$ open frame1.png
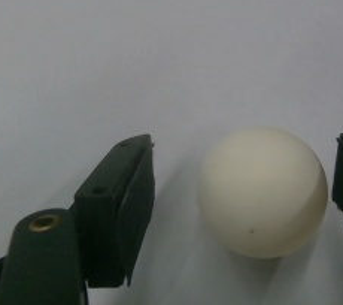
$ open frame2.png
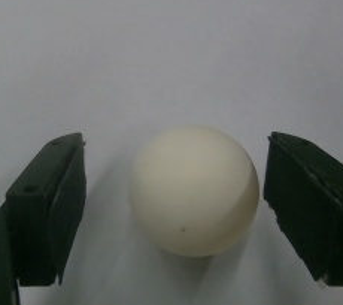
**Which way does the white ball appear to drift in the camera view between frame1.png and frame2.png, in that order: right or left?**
Left

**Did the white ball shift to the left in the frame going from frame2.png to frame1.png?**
No

